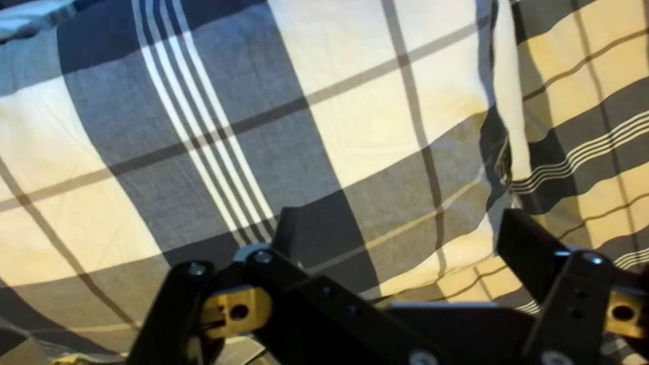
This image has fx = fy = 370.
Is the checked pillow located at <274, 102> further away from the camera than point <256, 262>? Yep.
